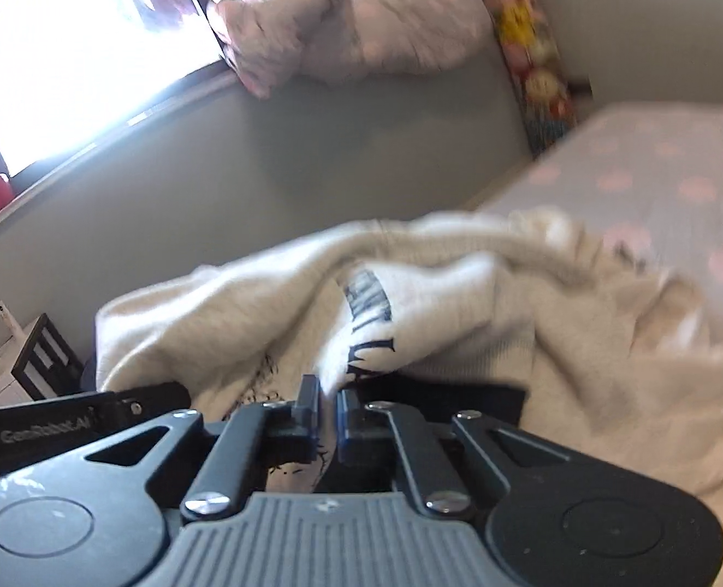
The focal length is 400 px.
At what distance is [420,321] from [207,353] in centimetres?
10.1

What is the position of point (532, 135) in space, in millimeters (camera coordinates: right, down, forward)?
(842, -758, 1751)

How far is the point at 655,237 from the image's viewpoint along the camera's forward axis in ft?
1.364

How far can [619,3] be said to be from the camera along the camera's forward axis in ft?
3.656

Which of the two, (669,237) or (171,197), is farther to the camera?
(171,197)

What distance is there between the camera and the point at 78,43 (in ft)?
3.005

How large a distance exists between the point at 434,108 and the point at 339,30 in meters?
0.582

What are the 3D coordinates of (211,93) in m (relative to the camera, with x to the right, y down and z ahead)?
(-0.442, -0.607, 1.062)

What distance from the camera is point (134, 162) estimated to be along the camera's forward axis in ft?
3.258

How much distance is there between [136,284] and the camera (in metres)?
1.066

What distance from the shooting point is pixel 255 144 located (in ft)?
3.853

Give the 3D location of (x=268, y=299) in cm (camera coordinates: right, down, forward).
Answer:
(-4.7, 0.3, 20.3)

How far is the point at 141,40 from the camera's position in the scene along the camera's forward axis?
104.1 cm

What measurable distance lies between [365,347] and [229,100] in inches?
46.89

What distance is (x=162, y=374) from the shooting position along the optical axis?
0.593ft

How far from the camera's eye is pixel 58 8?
2.721 feet

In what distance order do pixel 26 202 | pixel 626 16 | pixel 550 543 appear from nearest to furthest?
pixel 550 543 < pixel 26 202 < pixel 626 16

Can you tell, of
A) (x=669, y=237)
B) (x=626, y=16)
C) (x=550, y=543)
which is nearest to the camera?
(x=550, y=543)

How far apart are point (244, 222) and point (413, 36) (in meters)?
0.910

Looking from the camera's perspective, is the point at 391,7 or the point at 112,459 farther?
the point at 391,7

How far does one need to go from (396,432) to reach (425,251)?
18.8 cm

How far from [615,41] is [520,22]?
1.459 feet

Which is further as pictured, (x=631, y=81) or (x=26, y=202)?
(x=631, y=81)
